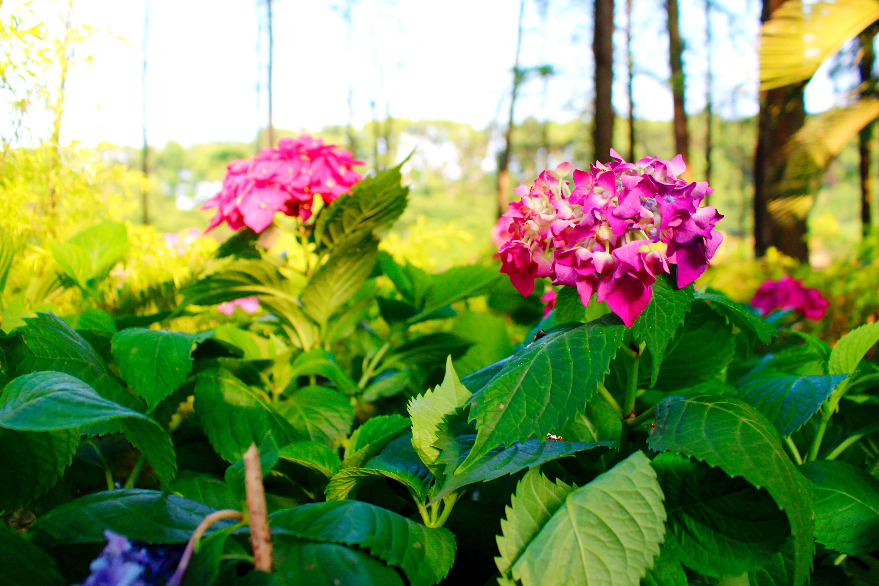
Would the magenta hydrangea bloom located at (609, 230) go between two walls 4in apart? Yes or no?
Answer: no
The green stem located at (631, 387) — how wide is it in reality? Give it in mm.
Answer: approximately 8mm
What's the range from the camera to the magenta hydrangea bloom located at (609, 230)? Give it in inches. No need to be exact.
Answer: approximately 17in
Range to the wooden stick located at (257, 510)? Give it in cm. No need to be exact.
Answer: approximately 31cm
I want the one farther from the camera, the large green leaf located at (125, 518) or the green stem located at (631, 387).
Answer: the green stem
